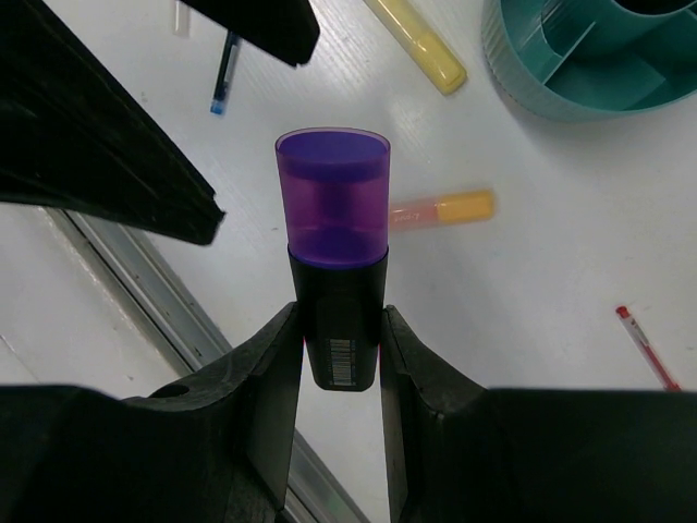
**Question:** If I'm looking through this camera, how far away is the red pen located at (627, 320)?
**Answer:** approximately 360 mm

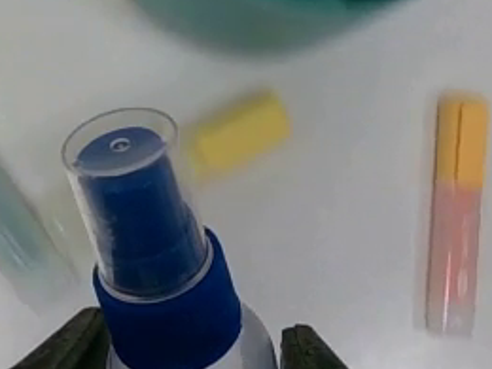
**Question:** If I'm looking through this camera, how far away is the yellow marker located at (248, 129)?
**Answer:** approximately 326 mm

